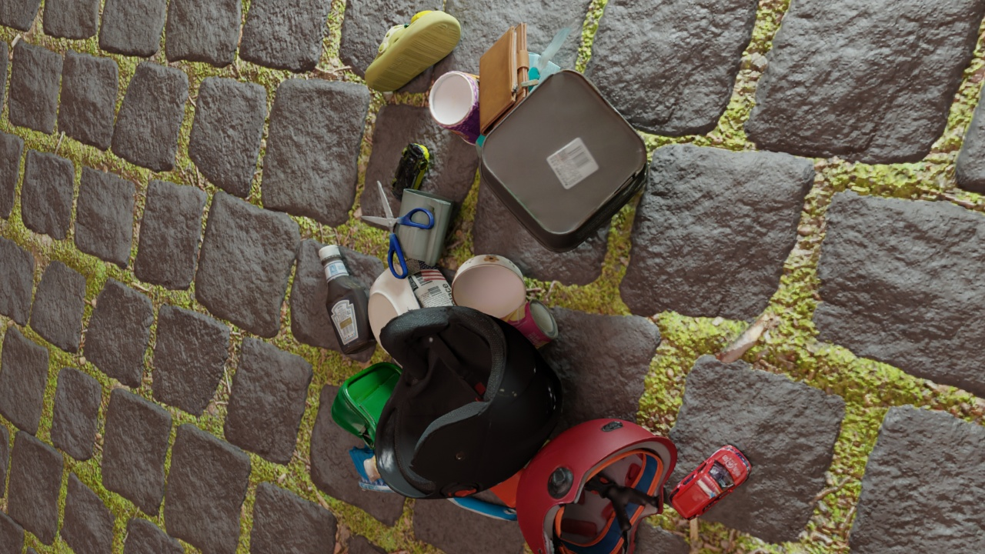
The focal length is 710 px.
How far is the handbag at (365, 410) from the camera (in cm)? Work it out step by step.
Opposite edges: (395, 364), (365, 443)
True size ≈ 14.0 cm
Apparent size = √((395 - 365)² + (443 - 364)²) = 85 px
Depth = focal length × true size / apparent size = 710 × 14.0 / 85 = 116.9 cm
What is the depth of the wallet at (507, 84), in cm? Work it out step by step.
Opposite edges: (525, 23), (481, 133)
True size ≈ 16.6 cm
Apparent size = √((525 - 481)² + (133 - 23)²) = 118 px
Depth = focal length × true size / apparent size = 710 × 16.6 / 118 = 99.9 cm
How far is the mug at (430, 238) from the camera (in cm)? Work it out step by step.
Opposite edges: (430, 193), (411, 259)
True size ≈ 11.0 cm
Apparent size = √((430 - 411)² + (259 - 193)²) = 69 px
Depth = focal length × true size / apparent size = 710 × 11.0 / 69 = 113.2 cm
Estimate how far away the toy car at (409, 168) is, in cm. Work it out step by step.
Opposite edges: (419, 144), (399, 199)
True size ≈ 9.9 cm
Apparent size = √((419 - 399)² + (199 - 144)²) = 59 px
Depth = focal length × true size / apparent size = 710 × 9.9 / 59 = 119.1 cm
